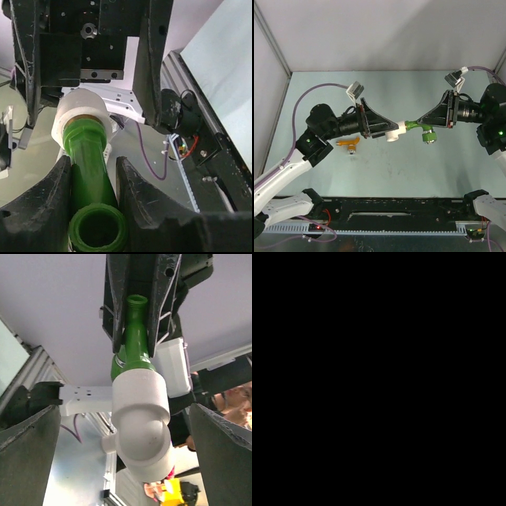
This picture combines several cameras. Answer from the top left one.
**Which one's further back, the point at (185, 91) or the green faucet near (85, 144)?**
point at (185, 91)

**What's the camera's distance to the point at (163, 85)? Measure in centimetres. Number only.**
85.6

